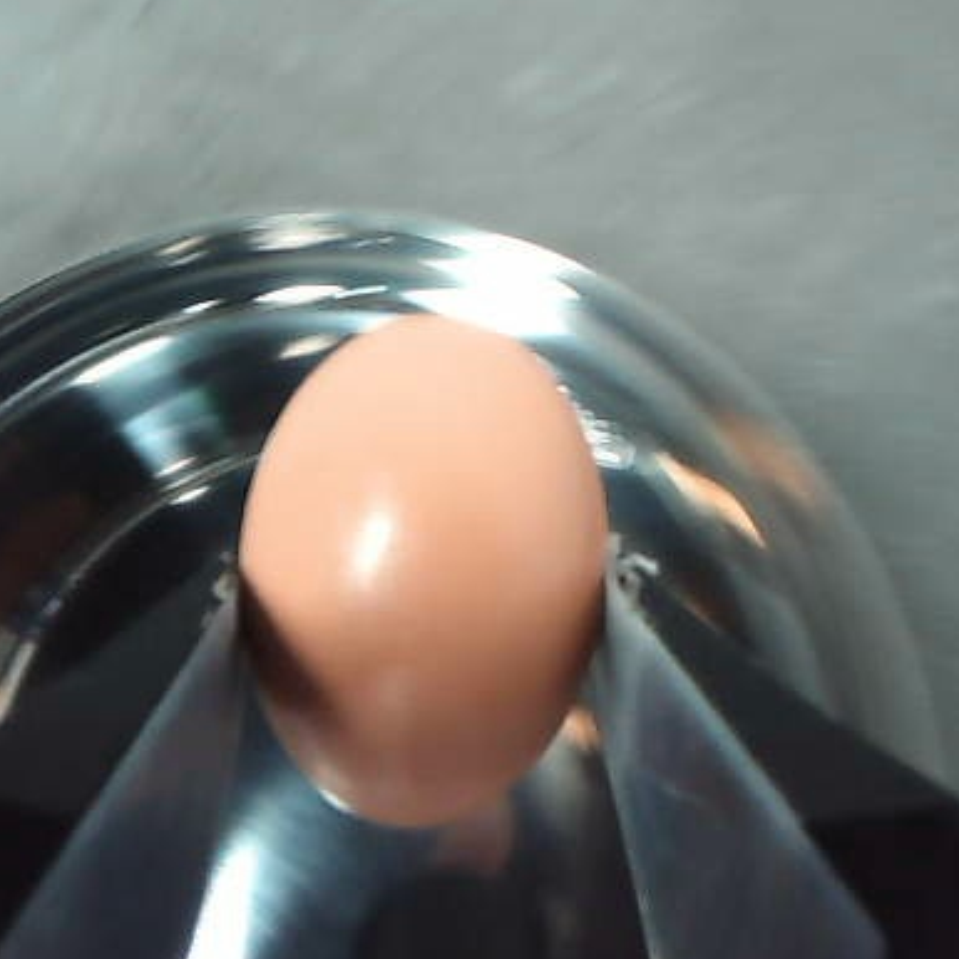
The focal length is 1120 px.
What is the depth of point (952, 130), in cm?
43.5
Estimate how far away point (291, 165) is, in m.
0.454
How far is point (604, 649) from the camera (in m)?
0.122
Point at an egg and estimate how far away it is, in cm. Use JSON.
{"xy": [426, 503], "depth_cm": 11.1}
